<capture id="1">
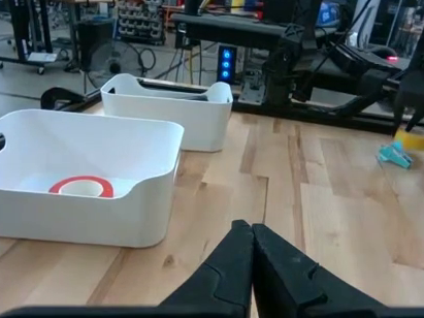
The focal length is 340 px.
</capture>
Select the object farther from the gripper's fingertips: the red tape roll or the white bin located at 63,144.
The white bin

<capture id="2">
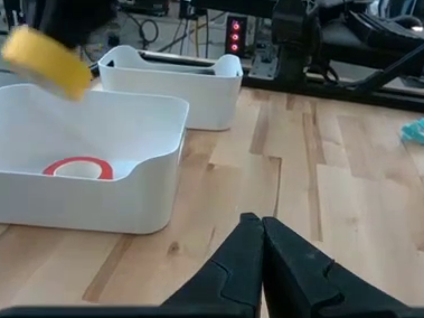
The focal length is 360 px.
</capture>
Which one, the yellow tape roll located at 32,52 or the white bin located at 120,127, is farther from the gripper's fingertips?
The white bin

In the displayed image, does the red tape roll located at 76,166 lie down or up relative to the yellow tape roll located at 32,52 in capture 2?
Down

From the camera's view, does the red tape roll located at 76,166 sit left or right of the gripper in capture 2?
Left

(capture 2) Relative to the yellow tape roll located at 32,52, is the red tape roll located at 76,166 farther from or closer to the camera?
Farther

